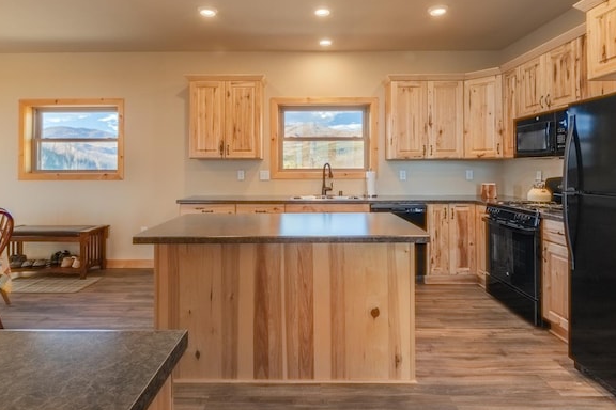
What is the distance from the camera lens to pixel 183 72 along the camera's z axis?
4.99 meters

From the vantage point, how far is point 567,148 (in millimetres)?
2297

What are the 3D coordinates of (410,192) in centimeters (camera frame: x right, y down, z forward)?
(130, -16, 504)

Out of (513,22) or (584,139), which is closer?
(584,139)

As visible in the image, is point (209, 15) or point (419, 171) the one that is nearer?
point (209, 15)

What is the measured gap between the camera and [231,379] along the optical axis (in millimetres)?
2224

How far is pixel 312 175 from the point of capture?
16.5ft

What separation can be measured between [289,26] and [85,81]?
2809 mm

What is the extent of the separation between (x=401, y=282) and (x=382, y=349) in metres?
0.39

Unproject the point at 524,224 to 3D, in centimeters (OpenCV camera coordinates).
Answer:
(176, 16, 324)

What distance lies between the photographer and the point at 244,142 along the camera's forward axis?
461cm

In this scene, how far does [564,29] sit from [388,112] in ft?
6.06

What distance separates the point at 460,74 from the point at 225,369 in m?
4.09

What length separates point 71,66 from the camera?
16.4ft

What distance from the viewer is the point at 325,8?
12.1 ft

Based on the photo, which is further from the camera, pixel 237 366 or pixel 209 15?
pixel 209 15

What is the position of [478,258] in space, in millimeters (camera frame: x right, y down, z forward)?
(1835, 581, 4285)

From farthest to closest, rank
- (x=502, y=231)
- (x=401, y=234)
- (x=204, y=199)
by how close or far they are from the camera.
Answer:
(x=204, y=199) > (x=502, y=231) > (x=401, y=234)

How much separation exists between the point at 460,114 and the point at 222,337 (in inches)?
146

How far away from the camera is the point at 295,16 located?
3.88 metres

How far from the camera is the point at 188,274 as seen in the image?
2.20m

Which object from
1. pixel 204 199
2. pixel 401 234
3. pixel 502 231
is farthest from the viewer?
pixel 204 199

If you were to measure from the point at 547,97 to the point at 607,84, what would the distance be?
704mm
